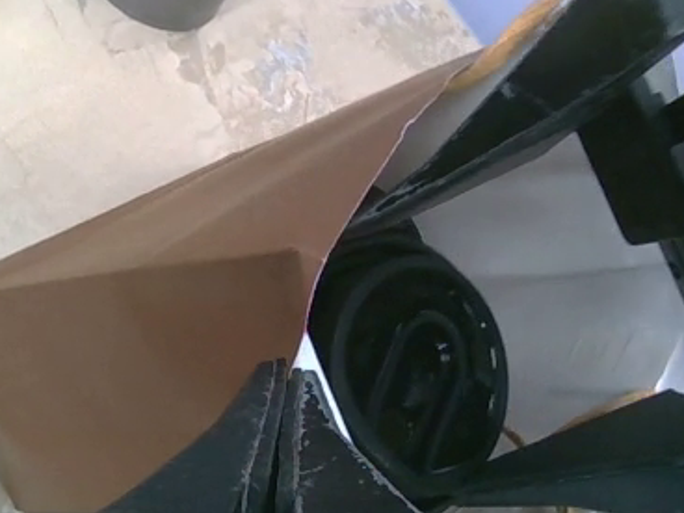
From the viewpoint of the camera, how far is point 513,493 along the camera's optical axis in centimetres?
19.6

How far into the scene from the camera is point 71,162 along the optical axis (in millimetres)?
417

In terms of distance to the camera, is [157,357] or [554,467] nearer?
[157,357]

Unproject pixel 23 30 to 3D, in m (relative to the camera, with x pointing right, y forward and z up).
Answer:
(-0.190, 0.425, 0.134)

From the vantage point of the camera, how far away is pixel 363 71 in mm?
593

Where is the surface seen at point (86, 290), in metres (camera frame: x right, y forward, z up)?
(-0.065, 0.183, -0.009)

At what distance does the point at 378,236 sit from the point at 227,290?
84mm

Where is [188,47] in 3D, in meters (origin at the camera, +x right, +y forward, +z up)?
(-0.105, 0.495, 0.143)

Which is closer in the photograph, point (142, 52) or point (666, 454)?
point (666, 454)

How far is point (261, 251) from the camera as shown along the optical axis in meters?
0.141

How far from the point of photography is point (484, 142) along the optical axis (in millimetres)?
182

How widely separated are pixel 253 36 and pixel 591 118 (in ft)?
1.258

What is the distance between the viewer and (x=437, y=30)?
672mm

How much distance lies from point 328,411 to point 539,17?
0.102 m

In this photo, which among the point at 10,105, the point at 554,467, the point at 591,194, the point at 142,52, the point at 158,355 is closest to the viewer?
the point at 158,355

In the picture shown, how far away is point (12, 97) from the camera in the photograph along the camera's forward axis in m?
0.408

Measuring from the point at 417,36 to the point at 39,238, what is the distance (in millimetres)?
393

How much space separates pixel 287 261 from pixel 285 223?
0.40 inches

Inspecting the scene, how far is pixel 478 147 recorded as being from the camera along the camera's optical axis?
184mm

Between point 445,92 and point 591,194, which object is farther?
point 591,194

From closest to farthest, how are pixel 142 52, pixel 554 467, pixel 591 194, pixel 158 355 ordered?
pixel 158 355
pixel 554 467
pixel 591 194
pixel 142 52

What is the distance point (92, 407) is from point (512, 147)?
139mm

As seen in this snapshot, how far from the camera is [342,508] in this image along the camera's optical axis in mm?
77
